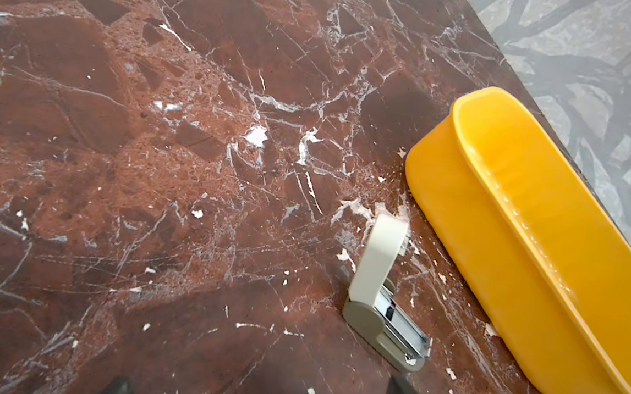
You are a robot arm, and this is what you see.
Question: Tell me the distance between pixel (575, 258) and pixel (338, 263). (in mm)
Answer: 280

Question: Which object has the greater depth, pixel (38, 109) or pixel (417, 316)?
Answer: pixel (417, 316)

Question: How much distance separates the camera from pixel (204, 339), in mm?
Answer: 184

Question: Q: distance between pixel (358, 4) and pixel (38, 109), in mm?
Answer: 378

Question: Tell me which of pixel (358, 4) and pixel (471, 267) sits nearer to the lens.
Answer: pixel (471, 267)

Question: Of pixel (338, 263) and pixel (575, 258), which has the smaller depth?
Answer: pixel (338, 263)

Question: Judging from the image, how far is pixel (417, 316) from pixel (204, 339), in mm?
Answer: 162

